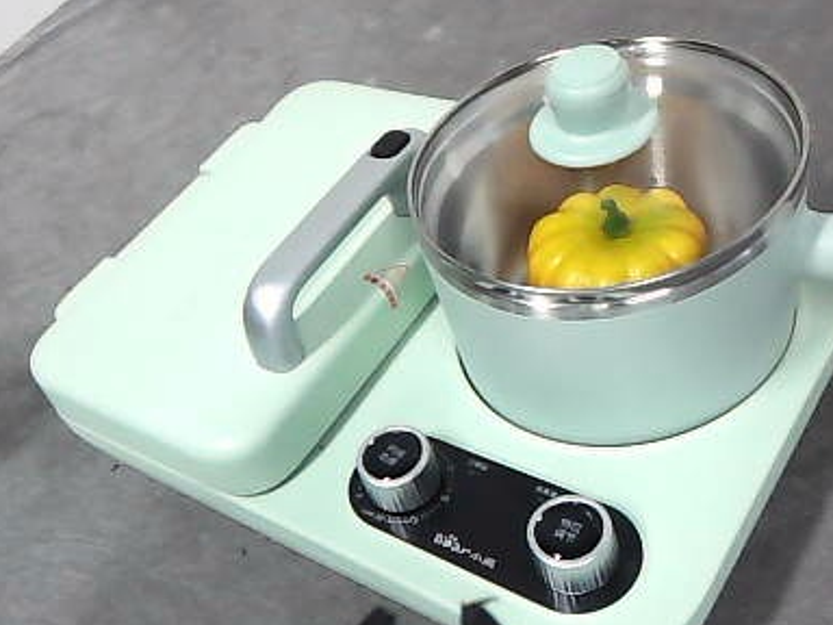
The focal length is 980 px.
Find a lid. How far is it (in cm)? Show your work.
Pixel: (608, 137)
Opposite edges: (421, 230), (803, 123)
Size in pixels = √((803 - 421)² + (230 - 123)²) = 397 px
Actual size ≈ 15.2 cm
Depth = focal length × actual size / size in pixels = 980 × 15.2 / 397 = 37.5 cm
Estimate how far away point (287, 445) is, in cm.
43.4
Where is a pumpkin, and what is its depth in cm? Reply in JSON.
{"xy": [617, 237], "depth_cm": 41.7}
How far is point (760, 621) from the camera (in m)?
0.405
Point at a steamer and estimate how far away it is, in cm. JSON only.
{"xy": [634, 335], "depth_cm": 35.8}
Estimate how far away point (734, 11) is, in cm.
67.7
